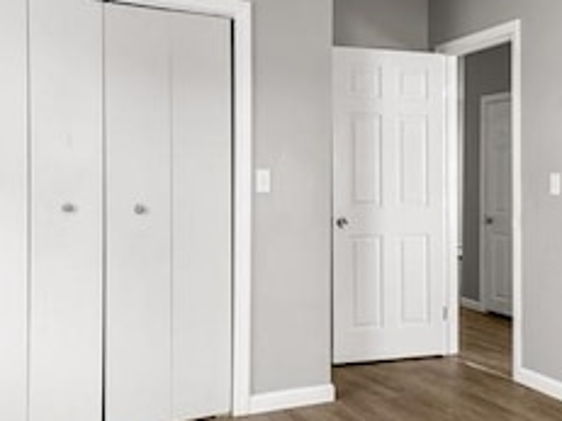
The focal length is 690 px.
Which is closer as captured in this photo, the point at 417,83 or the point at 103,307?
the point at 103,307

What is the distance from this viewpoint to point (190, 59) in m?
3.52

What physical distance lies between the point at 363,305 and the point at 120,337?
1577 mm

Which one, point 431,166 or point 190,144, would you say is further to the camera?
point 431,166

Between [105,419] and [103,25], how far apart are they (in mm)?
1791

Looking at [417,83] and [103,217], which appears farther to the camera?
[417,83]

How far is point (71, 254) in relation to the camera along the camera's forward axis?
3.37 metres

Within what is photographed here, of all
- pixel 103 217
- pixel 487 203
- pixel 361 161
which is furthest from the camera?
pixel 487 203

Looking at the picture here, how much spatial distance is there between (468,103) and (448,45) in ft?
6.14

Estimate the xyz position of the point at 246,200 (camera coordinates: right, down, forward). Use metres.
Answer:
(-0.14, -0.05, 3.60)

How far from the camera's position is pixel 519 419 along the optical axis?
130 inches

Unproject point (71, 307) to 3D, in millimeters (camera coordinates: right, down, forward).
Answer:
(-873, 425, 3385)

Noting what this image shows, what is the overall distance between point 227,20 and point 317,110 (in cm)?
63

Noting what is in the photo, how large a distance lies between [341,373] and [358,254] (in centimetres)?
74

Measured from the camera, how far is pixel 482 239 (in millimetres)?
6079

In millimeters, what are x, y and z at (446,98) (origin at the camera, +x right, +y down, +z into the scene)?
(1109, -745, 4450)

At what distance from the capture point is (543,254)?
146 inches

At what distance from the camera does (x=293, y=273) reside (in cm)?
372

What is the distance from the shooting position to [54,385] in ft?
11.1

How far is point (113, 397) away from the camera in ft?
11.4

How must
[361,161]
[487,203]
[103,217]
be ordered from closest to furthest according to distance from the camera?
[103,217] → [361,161] → [487,203]

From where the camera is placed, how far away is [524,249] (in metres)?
3.89

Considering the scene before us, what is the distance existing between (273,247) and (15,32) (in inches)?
58.7
